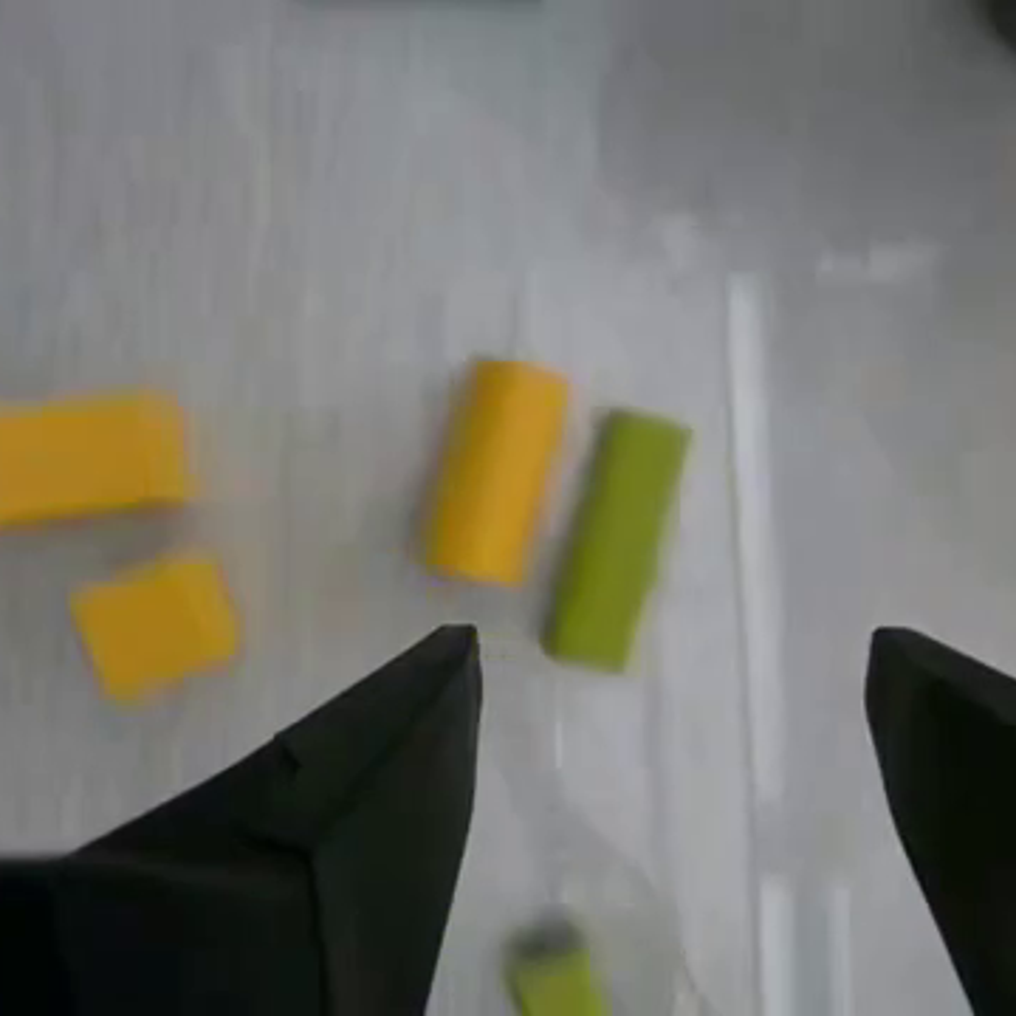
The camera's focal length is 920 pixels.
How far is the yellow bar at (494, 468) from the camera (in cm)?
25.1
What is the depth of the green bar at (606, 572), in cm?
26.8
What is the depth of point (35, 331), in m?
0.26
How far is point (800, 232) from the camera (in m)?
0.29
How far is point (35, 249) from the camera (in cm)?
26.2
